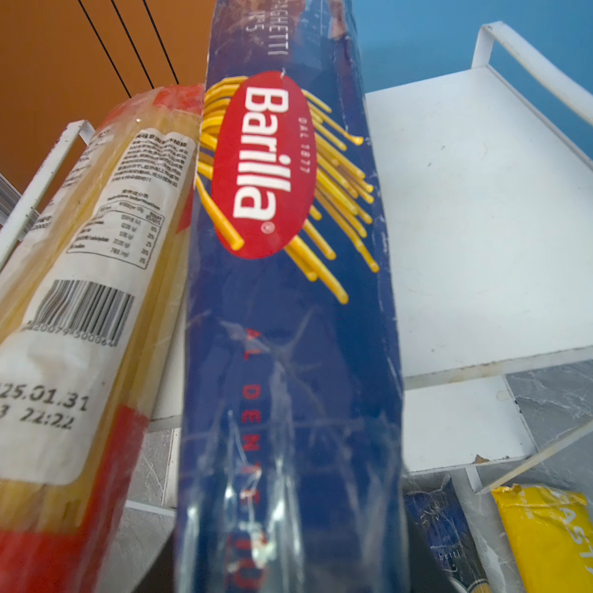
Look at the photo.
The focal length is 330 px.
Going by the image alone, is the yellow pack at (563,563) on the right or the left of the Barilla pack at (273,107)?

right

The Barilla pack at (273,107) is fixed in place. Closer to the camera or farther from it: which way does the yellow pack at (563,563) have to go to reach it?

closer

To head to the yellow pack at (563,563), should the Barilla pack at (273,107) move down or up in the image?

down

